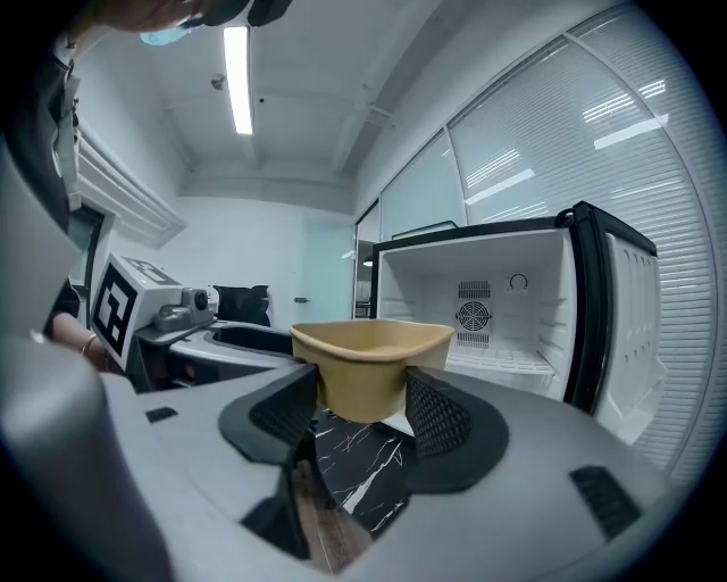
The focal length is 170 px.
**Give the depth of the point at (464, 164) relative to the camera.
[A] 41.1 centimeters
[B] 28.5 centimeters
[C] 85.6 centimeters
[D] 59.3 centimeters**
[C]

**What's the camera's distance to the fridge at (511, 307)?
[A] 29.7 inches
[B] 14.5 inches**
[B]

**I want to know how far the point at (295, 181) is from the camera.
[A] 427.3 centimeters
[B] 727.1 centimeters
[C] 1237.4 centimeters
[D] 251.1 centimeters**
[D]

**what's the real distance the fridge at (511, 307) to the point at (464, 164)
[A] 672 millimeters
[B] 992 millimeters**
[B]

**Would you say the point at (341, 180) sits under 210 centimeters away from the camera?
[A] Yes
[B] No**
[B]

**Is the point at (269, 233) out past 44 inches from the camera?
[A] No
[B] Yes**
[B]

